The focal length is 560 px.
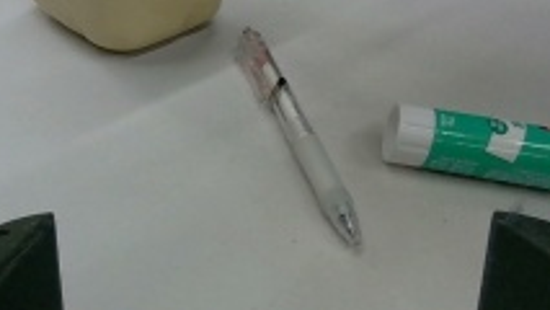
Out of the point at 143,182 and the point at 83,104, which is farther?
the point at 83,104

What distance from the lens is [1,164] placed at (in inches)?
8.04

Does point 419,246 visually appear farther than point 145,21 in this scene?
No

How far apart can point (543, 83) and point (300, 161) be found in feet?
0.55

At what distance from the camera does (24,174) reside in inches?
7.96

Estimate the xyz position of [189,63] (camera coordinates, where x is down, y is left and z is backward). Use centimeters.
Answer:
(-4.5, 4.3, -28.0)

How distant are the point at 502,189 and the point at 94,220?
16.7 cm

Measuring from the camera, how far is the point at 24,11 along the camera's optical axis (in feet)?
0.97

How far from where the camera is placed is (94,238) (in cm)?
18.5

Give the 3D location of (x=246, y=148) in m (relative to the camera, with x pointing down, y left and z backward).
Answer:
(-0.002, 0.012, -0.236)

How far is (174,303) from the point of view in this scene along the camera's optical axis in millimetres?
171

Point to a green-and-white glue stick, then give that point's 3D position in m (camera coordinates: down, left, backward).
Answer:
(515, 148), at (-0.002, -0.093, -0.228)

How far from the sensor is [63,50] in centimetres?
27.1

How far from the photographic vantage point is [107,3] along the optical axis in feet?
0.82

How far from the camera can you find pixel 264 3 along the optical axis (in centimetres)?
34.6

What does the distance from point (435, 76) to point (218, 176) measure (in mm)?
148

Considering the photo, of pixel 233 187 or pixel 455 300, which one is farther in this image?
pixel 233 187

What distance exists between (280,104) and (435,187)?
0.245 ft

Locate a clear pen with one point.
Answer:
(300,140)
